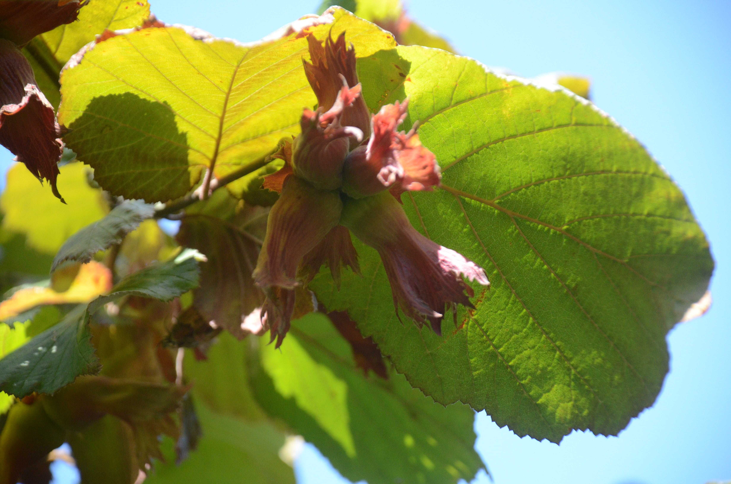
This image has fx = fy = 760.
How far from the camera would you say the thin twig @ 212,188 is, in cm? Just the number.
22.1
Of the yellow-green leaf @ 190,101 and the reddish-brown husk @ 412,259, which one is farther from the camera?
yellow-green leaf
